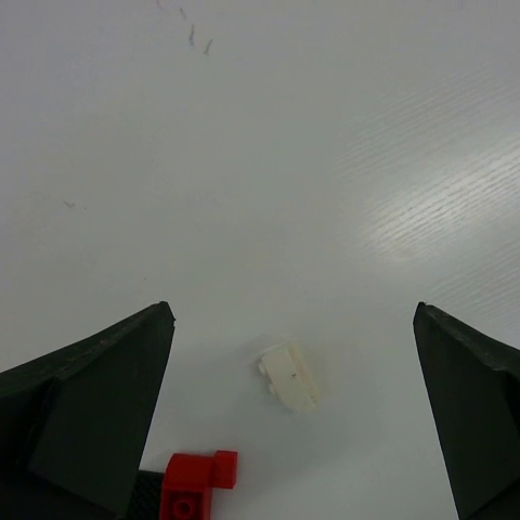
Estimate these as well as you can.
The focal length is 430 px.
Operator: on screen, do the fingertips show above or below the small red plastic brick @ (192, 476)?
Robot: In the image, the fingertips are above the small red plastic brick @ (192, 476).
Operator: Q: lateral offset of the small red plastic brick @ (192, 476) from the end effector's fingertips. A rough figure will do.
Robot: Best guess: 8 cm to the left.
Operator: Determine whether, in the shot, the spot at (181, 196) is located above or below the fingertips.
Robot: In the shot, the spot at (181, 196) is above the fingertips.
